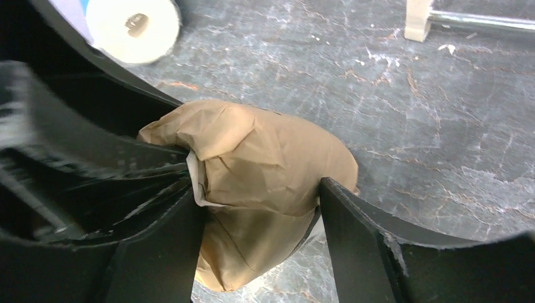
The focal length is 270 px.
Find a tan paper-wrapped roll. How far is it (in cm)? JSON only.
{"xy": [266, 153], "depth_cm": 12.9}
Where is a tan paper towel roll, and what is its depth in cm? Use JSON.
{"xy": [134, 25], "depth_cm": 35.8}
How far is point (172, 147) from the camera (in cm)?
12.8
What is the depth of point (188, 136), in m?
0.13
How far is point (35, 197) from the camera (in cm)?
6.9
